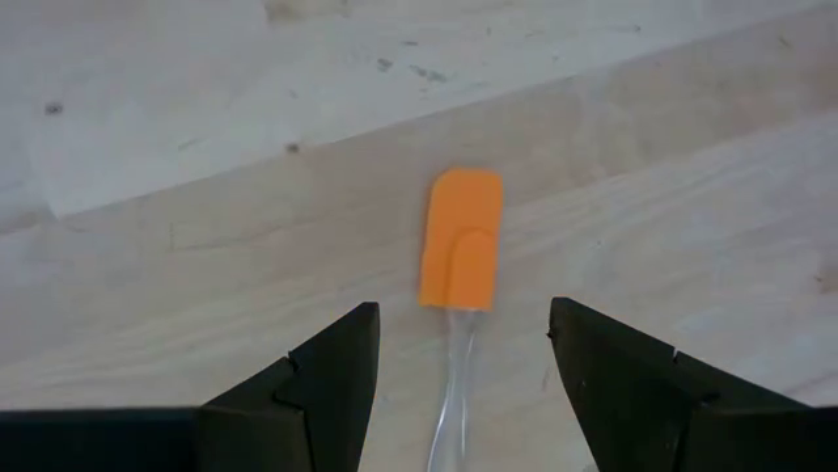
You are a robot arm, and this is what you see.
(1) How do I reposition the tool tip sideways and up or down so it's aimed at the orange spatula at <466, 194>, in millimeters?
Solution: Right: 8 millimeters; up: 13 millimeters.
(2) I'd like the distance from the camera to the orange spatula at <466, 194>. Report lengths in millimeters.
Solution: 176 millimeters.
